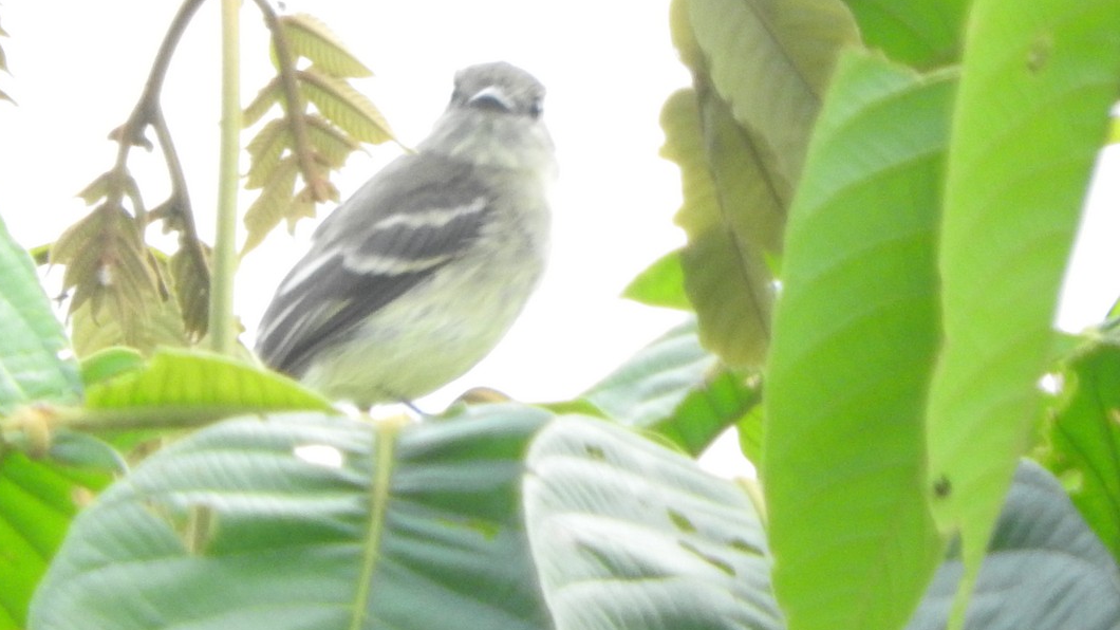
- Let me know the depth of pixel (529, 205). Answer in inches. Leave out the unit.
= 21.4
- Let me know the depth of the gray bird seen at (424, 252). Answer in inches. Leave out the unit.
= 20.6
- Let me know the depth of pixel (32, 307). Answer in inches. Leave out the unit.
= 9.2
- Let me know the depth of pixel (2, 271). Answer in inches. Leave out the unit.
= 9.2
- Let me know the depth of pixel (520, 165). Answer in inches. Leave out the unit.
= 22.1
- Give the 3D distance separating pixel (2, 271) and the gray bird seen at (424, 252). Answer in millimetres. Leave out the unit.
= 291
